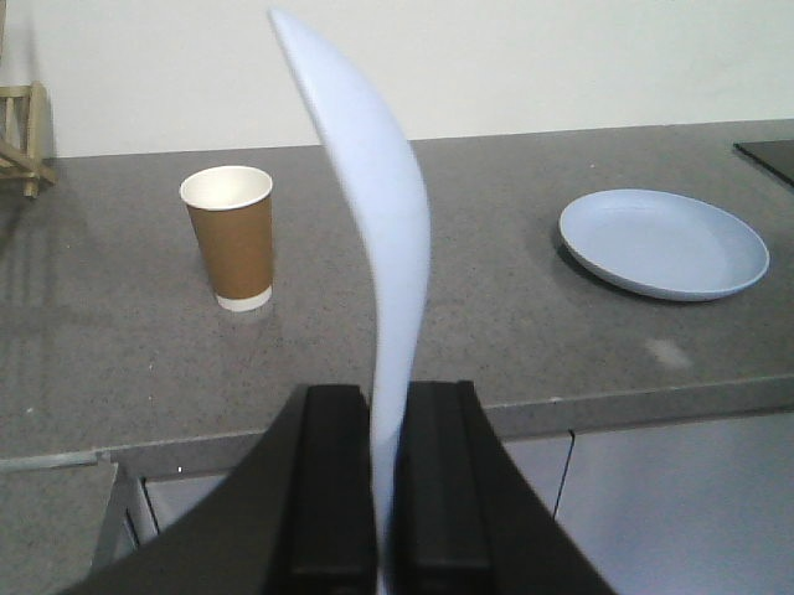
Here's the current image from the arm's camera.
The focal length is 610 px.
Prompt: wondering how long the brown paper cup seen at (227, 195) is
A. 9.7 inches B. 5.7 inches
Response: B.

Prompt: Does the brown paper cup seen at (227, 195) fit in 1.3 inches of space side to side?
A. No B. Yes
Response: A.

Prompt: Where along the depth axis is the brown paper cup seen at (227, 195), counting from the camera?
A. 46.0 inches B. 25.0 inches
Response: B.

